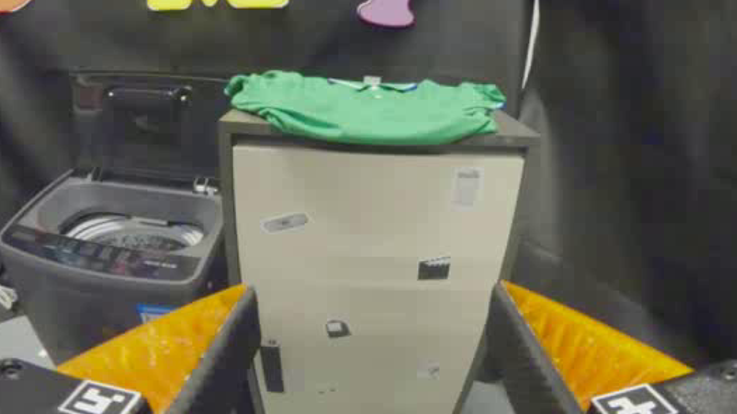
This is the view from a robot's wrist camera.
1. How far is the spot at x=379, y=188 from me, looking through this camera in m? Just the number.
0.518
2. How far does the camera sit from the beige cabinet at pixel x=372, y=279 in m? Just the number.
0.586
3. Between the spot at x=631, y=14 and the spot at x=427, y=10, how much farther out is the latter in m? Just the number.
0.427
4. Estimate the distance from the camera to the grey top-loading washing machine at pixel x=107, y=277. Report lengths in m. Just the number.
0.544
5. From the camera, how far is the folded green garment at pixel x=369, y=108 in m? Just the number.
0.555
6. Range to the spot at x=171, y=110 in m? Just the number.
0.773
